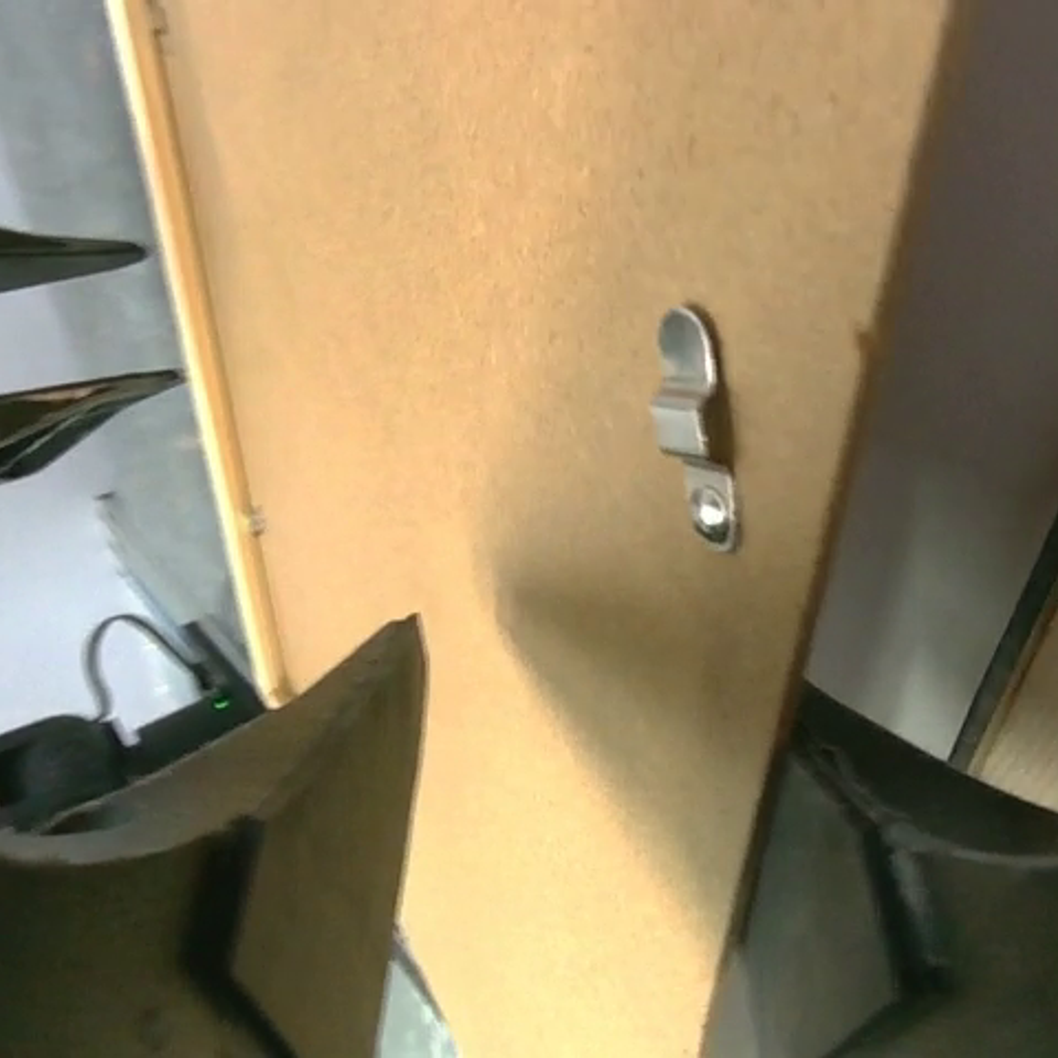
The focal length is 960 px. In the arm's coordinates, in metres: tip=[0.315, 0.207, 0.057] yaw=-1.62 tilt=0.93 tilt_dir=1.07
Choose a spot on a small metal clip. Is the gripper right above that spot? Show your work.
Small metal clip: pixel (684, 406)
Spot straight below the gripper: (562, 639)
Error right in the image ≈ 0.030 m
Error up in the image ≈ 0.052 m
Image right, in the arm's axes = (cos(yaw), sin(yaw)) = (cos(-1.62), sin(-1.62)) = (-0.049, -0.999)
Image up, in the arm's axes = (-sin(yaw), cos(yaw)) = (0.999, -0.049)
Move = error right × image right + error up × image up = 0.030 × (-0.049, -0.999) + 0.052 × (0.999, -0.049) = (0.050, -0.033) m
Target = tip + move = (0.315, 0.207) + (0.050, -0.033) = (0.365, 0.174) m
Length of the move = √(0.050² + (-0.033)²) = 0.060 m
Lined up (within 0.02 m)? 0.060 ≥ 0.02, so no
